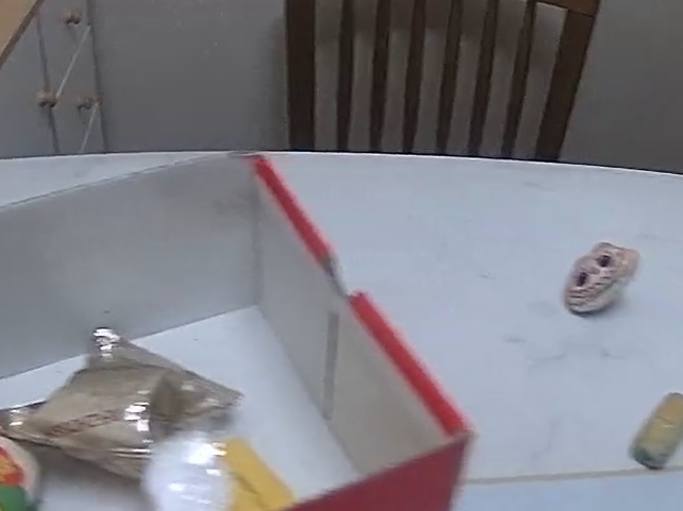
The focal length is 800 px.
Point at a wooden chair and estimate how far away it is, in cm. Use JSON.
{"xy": [442, 47], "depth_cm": 115.4}
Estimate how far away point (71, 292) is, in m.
0.425
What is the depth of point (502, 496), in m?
0.402
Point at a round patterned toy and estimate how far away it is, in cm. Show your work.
Location: (601, 277)
Edge pixels: (581, 316), (617, 245)
Size in the image = √((617 - 581)² + (316 - 245)²) = 80 px
Physical size ≈ 5.1 cm
Depth = focal length · physical size / size in the image = 800 · 5.1 / 80 = 51.0 cm
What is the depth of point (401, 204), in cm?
58.0
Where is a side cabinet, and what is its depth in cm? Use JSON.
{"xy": [16, 26], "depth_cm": 76.0}
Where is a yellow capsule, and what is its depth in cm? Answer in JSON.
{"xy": [662, 431], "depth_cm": 41.6}
